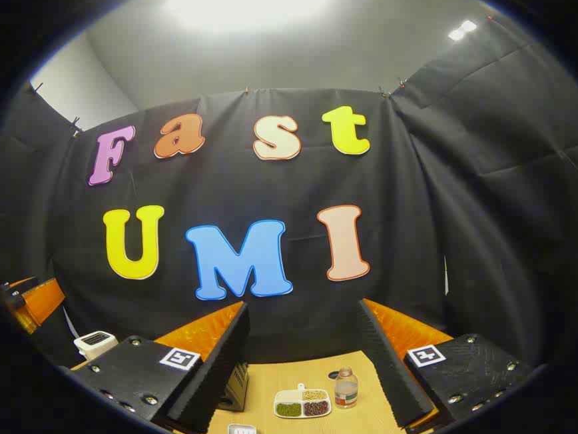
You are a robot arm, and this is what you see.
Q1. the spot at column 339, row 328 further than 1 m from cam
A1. no

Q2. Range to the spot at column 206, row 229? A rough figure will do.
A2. 0.67 m

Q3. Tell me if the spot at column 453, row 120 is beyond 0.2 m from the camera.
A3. yes

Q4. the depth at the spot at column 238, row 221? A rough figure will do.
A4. 0.69 m

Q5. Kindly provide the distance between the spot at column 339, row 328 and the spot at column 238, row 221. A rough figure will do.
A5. 0.56 m

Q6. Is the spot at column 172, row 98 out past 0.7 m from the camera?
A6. yes

